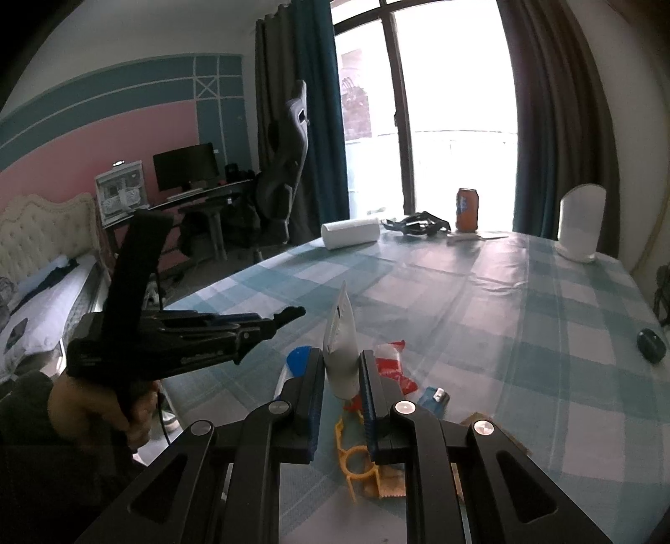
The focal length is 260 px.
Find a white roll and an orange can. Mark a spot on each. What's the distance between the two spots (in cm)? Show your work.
White roll: at (352, 231), depth: about 53.7 cm
Orange can: at (466, 197), depth: about 56.3 cm
Offset across the image: about 30.8 cm
Depth offset = 56.3 - 53.7 = 2.6 cm
Straight-line distance = sqrt(offset across the image^2 + depth offset^2) = sqrt(30.8^2 + 2.6^2) = 30.9 cm
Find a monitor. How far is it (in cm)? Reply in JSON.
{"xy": [180, 167], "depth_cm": 175.3}
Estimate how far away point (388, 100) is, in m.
1.46
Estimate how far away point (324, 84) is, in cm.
144.1
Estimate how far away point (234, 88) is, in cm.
201.6
